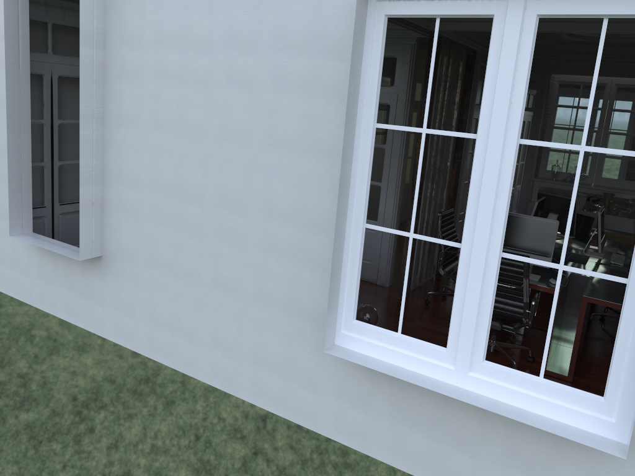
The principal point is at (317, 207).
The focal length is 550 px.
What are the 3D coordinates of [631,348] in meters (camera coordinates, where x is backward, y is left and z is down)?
(-2.37, -1.36, 0.61)

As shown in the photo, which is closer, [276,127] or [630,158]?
[276,127]

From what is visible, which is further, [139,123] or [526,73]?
[139,123]

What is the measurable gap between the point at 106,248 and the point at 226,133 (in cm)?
156

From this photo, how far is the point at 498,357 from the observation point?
4.75 metres

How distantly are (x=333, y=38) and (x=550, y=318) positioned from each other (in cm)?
186

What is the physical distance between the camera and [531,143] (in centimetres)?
252

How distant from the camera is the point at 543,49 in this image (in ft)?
24.4

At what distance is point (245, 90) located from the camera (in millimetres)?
3455

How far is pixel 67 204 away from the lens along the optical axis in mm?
5899

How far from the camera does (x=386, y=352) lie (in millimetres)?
3006

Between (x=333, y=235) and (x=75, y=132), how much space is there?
423 centimetres

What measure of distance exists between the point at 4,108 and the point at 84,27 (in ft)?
4.98

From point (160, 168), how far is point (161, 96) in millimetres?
506

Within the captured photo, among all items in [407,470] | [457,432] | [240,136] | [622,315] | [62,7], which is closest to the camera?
[622,315]

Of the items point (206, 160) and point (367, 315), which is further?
point (367, 315)

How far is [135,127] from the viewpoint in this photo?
4.02 m

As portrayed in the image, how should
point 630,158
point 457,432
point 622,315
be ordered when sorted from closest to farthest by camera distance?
point 622,315 → point 457,432 → point 630,158

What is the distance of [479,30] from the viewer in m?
4.90

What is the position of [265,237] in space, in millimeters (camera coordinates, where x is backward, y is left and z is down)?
(-3514, 331, 191)

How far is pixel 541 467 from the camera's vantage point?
9.11 ft

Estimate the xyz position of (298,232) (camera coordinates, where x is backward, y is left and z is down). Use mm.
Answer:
(-3377, 116, 156)

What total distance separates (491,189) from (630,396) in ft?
3.55
